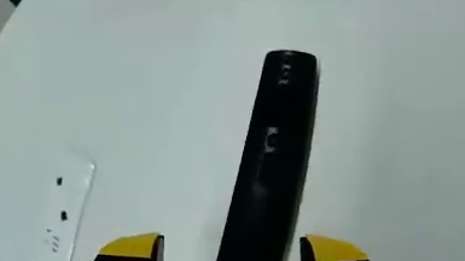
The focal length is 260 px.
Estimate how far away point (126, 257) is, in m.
0.08
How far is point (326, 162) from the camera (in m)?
0.15
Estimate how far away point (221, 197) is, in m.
0.16
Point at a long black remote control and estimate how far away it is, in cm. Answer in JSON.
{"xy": [274, 160], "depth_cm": 14.8}
